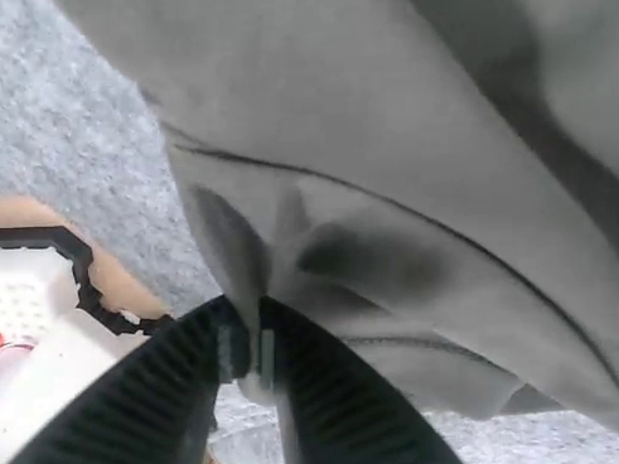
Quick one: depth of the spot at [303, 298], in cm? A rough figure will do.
14 cm
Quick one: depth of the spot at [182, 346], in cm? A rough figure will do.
11 cm
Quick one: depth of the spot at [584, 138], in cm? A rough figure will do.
10 cm
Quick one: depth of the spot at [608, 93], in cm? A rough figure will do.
10 cm
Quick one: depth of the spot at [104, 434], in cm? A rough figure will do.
9 cm
